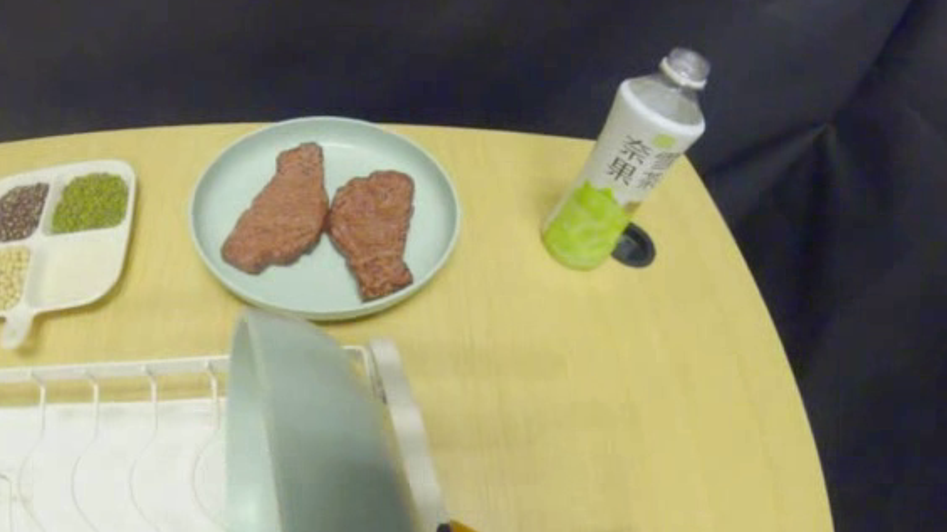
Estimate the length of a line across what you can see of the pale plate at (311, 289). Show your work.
Real span ≈ 21.8 cm
Edge pixels: (190, 219), (457, 219)
Span in pixels = 457 - 190 = 267 px
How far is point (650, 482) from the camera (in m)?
0.333
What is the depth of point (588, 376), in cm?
38.1
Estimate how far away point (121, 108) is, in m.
0.514
